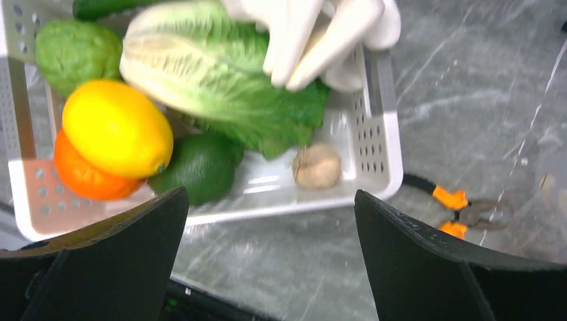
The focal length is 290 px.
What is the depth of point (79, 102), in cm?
19.3
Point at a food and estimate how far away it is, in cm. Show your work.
Position in the image: (117, 127)
Opposite edges: (98, 167), (139, 92)
Size in the image = sqrt((139 - 98)^2 + (167 - 92)^2) = 85 px
True size: about 6.1 cm
Distance = focal length * true size / size in the image = 290 * 6.1 / 85 = 20.8 cm
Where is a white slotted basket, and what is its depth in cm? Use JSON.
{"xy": [359, 130], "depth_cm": 27.3}
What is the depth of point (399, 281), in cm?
9.3
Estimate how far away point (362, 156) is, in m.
0.27
